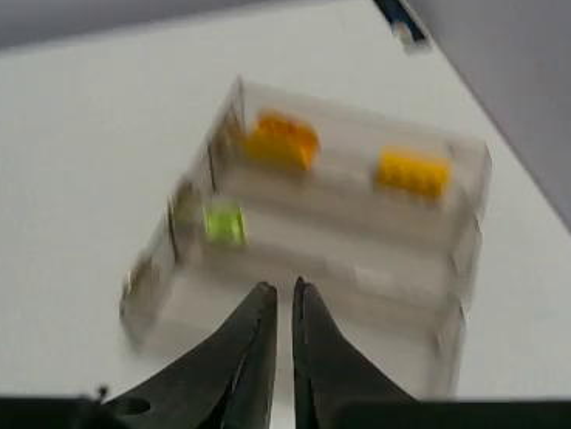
Input: Is the spot at pixel (87, 30) or is the spot at pixel (429, 191) the farther one from the camera?
A) the spot at pixel (87, 30)
B) the spot at pixel (429, 191)
Output: A
Input: I'd like to know the distance between the spot at pixel (126, 302) and the tray @ (468, 220).
A) 0.473m
B) 0.295m
Output: B
Input: Can you tell me which is farther away, the spot at pixel (503, 389) or the tray @ (468, 220)?
A) the spot at pixel (503, 389)
B) the tray @ (468, 220)
Output: B
Input: how far away is the spot at pixel (529, 361) from the camera in this shot
A) 0.803m
B) 0.458m
Output: B
